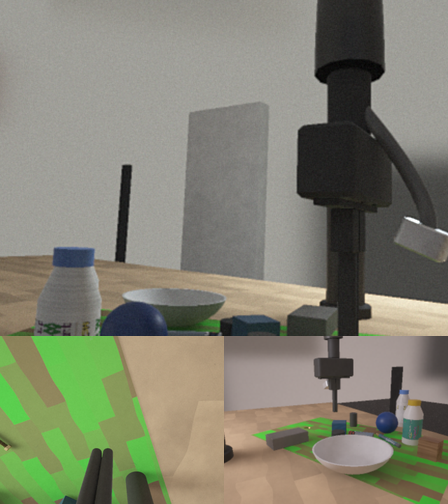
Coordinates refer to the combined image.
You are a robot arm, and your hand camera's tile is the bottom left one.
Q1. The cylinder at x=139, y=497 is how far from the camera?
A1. 12.6 cm

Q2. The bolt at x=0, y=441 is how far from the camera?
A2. 14.5 cm

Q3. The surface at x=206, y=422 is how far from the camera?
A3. 13.6 cm

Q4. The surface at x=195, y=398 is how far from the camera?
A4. 12.8 cm

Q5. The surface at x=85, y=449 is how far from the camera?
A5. 15.1 cm

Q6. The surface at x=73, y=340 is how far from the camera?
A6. 11.4 cm

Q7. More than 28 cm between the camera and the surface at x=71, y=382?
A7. no

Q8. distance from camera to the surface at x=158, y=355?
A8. 11.6 cm

